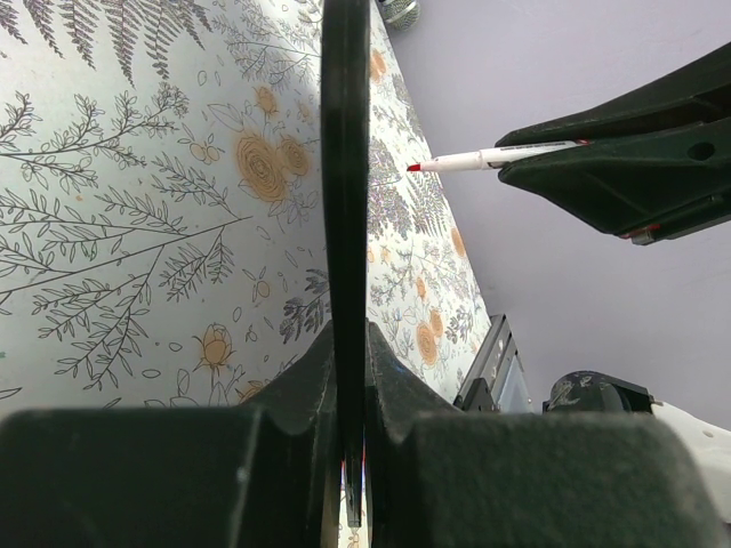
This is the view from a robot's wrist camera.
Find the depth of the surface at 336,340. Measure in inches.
Close to 3.2 inches.
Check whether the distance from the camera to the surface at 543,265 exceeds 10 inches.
yes
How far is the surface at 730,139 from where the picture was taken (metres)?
The depth is 0.182 metres.
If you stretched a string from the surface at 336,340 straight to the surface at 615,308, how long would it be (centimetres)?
Best guess: 62.1 centimetres.
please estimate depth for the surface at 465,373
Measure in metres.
That's 0.470 metres.
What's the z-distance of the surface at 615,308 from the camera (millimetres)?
Approximately 593 millimetres.
